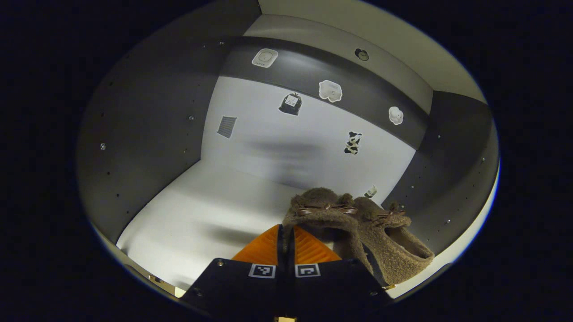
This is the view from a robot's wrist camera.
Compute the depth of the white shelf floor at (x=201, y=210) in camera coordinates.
Estimated at 16.3 centimetres.
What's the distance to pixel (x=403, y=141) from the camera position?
It's 25.2 centimetres away.
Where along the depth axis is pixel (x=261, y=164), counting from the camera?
About 27.5 centimetres.
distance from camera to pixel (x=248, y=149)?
Pixel (x=248, y=149) sits about 26.1 centimetres away.
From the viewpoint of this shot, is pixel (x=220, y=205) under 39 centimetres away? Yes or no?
Yes.
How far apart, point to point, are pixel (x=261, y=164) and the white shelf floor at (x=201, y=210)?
My estimate is 14.9 centimetres.
